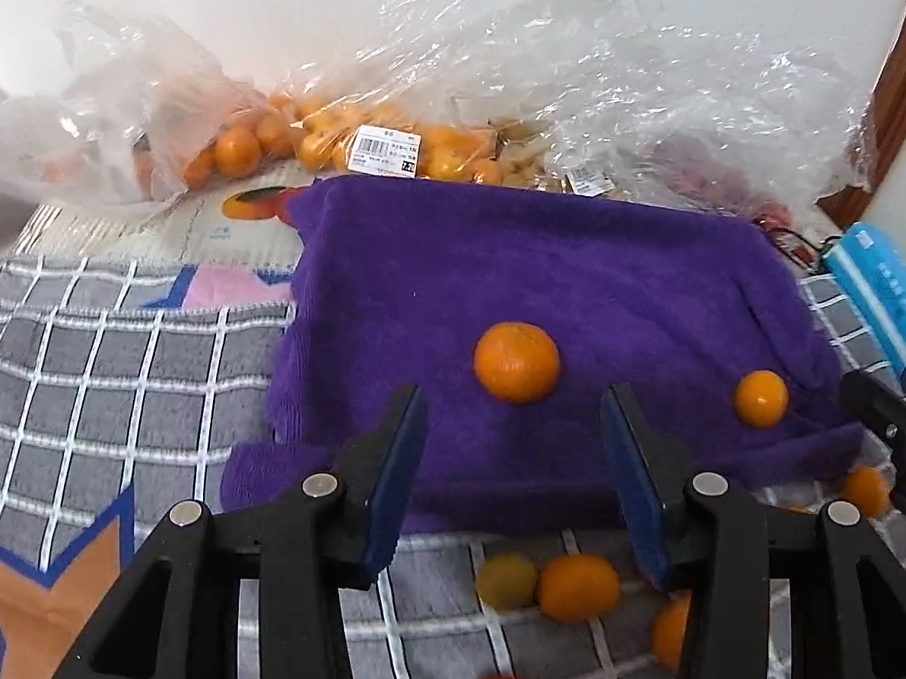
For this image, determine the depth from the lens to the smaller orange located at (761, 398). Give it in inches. about 9.4 inches
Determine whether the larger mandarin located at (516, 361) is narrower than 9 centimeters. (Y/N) Y
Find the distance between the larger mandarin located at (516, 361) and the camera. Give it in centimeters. about 21.6 centimeters
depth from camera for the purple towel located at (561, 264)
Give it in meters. about 0.316 meters
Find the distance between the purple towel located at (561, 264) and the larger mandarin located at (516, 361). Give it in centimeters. about 11.5 centimeters
